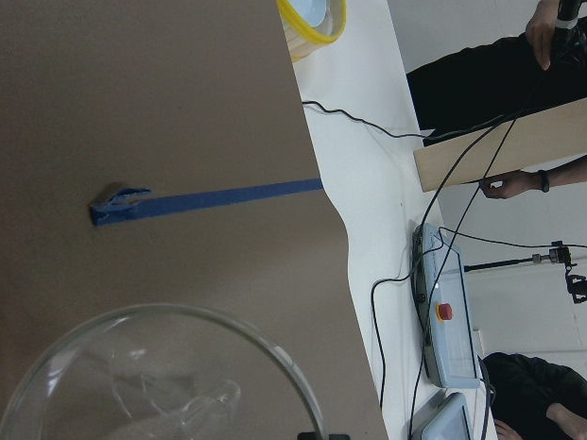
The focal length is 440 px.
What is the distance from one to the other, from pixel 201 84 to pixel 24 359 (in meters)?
0.191

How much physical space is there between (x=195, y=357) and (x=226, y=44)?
8.57 inches

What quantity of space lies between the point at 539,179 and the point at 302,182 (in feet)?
3.784

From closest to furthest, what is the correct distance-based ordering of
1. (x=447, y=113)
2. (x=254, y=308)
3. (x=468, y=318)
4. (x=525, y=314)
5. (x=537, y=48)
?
1. (x=254, y=308)
2. (x=468, y=318)
3. (x=537, y=48)
4. (x=447, y=113)
5. (x=525, y=314)

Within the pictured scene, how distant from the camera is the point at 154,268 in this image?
0.229 m

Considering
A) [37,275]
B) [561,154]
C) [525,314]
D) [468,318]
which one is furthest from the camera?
[525,314]

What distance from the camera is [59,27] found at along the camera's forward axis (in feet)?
0.706

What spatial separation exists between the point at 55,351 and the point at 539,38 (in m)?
1.144

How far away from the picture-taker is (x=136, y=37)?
25.3 cm

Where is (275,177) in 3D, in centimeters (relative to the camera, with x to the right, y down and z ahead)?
(-1.4, -3.2, 33.2)

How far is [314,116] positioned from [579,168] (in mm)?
961

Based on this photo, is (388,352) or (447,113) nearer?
(388,352)

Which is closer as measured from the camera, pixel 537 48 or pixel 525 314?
pixel 537 48

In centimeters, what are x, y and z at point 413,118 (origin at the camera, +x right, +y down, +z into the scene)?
(27.0, -22.8, 98.8)

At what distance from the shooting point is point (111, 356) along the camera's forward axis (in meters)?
0.202

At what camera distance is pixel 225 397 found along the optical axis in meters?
0.247

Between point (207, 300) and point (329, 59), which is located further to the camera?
point (329, 59)

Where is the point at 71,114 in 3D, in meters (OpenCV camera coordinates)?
(-0.106, -0.051, 0.210)

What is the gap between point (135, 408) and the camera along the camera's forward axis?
204mm

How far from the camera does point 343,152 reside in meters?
0.668

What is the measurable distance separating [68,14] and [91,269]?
5.10 inches

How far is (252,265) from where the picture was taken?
290mm

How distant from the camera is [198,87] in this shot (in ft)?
0.937
